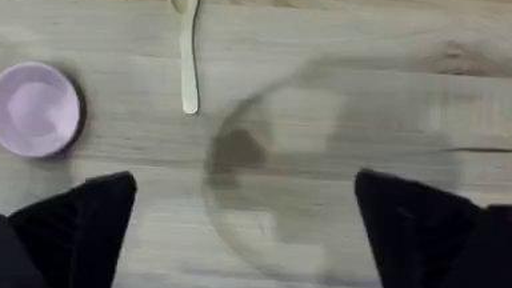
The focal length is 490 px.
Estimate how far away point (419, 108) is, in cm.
39.0
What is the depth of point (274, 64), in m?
0.396
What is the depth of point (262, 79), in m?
0.397
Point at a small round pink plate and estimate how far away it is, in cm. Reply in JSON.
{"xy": [35, 102], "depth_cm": 40.7}
